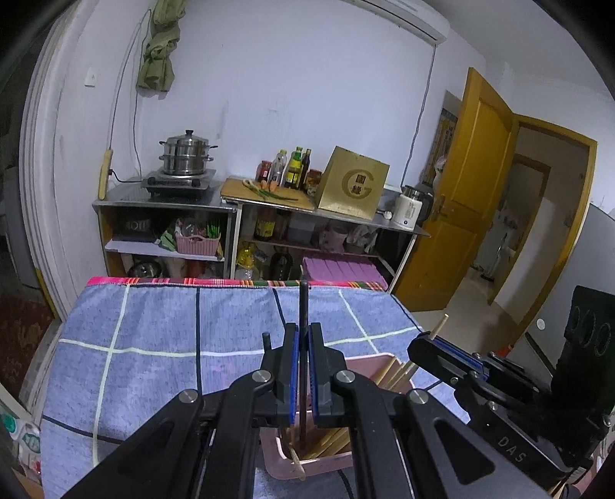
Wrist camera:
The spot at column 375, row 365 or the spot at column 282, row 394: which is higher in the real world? spot at column 282, row 394
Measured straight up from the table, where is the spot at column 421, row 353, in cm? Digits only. 23.6
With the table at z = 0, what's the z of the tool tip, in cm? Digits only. 23.2
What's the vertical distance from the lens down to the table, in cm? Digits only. 32.9
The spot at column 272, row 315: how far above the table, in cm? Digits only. 0.0
